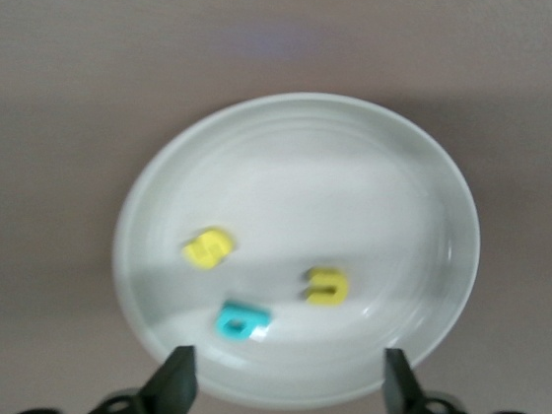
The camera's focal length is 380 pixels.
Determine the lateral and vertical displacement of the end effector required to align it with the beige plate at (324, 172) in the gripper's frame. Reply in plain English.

Go 2 cm to the right and 8 cm up.

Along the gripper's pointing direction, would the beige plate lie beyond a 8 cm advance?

no

